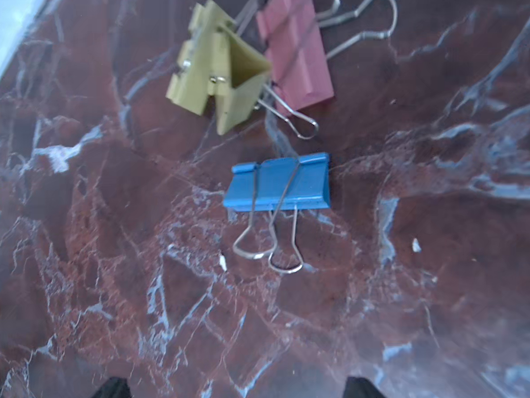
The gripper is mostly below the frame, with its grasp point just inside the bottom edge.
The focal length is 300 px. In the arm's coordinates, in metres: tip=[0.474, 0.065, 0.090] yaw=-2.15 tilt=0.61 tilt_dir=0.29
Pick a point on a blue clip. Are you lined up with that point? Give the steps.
Blue clip: at (308, 188)
Where the gripper would land if it went straight down: (304, 306)
Gap right in the image: about 0.005 m
Gap up in the image: about 0.060 m
Image right, in the arm's axes = (cos(yaw), sin(yaw)) = (cos(-2.15), sin(-2.15)) = (-0.547, -0.837)
Image up, in the arm's axes = (-sin(yaw), cos(yaw)) = (0.837, -0.547)
Move = gap right * image right + gap up * image up = 0.005 * (-0.547, -0.837) + 0.060 * (0.837, -0.547) = (0.047, -0.037) m
Goal = tip + move = (0.474, 0.065) + (0.047, -0.037) = (0.521, 0.028) m
Distance to move = sqrt(0.047^2 + (-0.037)^2) = 0.060 m
Lined up (within 0.02 m)? 0.060 >= 0.02, so no
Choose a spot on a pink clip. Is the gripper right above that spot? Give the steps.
Pink clip: at (287, 24)
Where the gripper would land if it went straight down: (304, 306)
Gap right in the image: about -0.004 m
Gap up in the image: about 0.127 m
Image right, in the arm's axes = (cos(yaw), sin(yaw)) = (cos(-2.15), sin(-2.15)) = (-0.547, -0.837)
Image up, in the arm's axes = (-sin(yaw), cos(yaw)) = (0.837, -0.547)
Move = gap right * image right + gap up * image up = -0.004 * (-0.547, -0.837) + 0.127 * (0.837, -0.547) = (0.108, -0.066) m
Goal = tip + move = (0.474, 0.065) + (0.108, -0.066) = (0.582, -0.001) m
Distance to move = sqrt(0.108^2 + (-0.066)^2) = 0.127 m
Lined up (within 0.02 m)? 0.127 >= 0.02, so no
